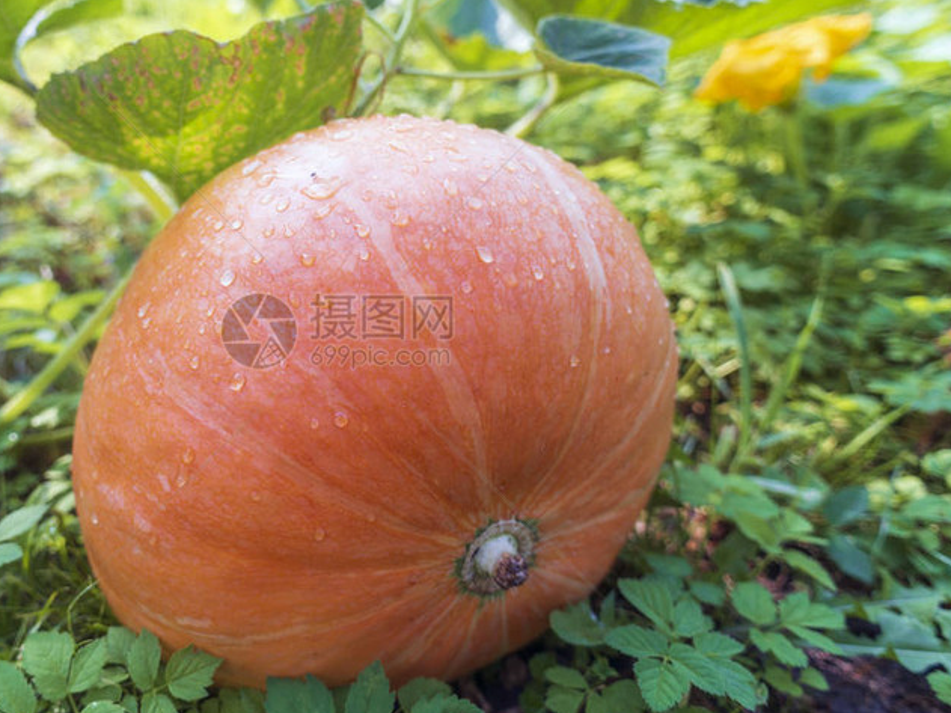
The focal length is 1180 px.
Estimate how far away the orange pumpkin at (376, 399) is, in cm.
56.1
